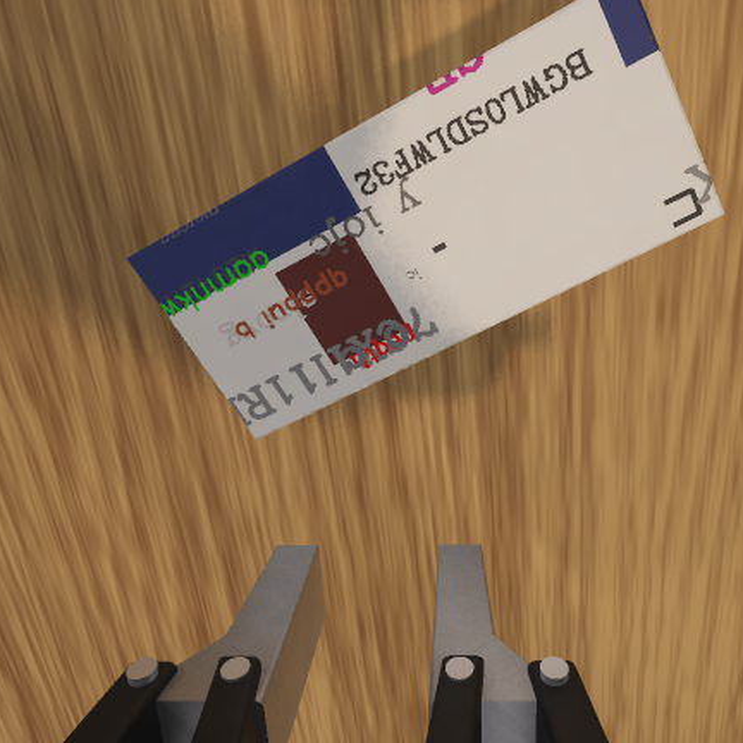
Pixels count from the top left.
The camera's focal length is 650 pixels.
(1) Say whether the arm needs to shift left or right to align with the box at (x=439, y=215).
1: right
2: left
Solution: 1
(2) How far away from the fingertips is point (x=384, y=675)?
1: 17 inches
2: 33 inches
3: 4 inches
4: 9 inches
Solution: 4
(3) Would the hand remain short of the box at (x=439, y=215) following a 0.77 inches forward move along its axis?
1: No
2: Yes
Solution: 2
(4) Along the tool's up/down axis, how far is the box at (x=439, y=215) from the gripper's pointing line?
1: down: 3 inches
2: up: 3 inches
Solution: 2
